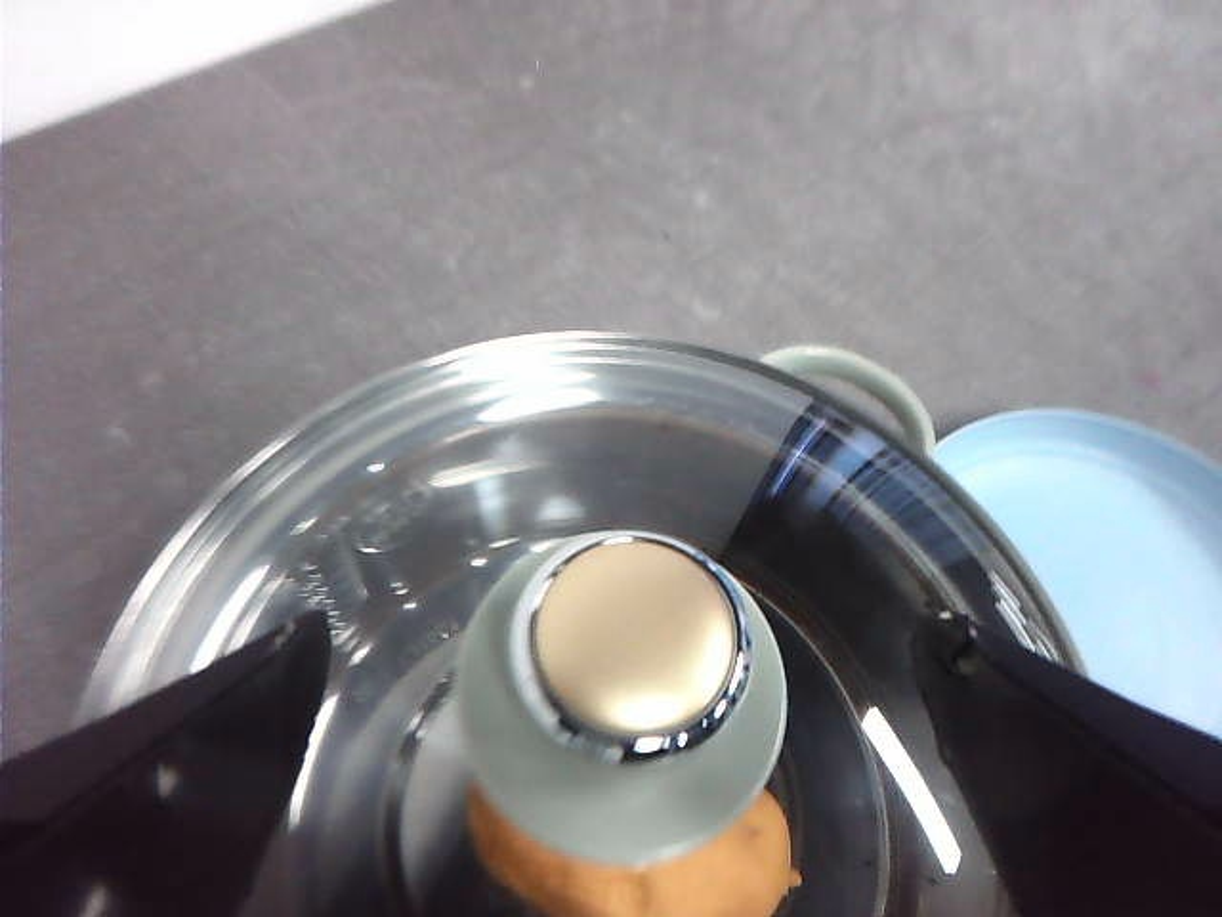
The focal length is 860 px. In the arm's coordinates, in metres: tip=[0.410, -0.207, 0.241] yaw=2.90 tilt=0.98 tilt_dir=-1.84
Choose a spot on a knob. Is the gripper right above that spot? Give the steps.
Knob: at (629, 690)
Where the gripper would land: (617, 711)
Error right in the picture: about 0.002 m
Error up in the picture: about 0.004 m
Picture right, in the arm's axes = (cos(yaw), sin(yaw)) = (cos(2.90), sin(2.90)) = (-0.971, 0.239)
Picture up, in the arm's axes = (-sin(yaw), cos(yaw)) = (-0.239, -0.971)
Move = error right * picture right + error up * picture up = 0.002 * (-0.971, 0.239) + 0.004 * (-0.239, -0.971) = (-0.003, -0.003) m
Goal = tip + move = (0.410, -0.207) + (-0.003, -0.003) = (0.407, -0.210) m
Distance to move = sqrt((-0.003)^2 + (-0.003)^2) = 0.004 m
Lined up (within 0.02 m)? 0.004 < 0.02, so yes
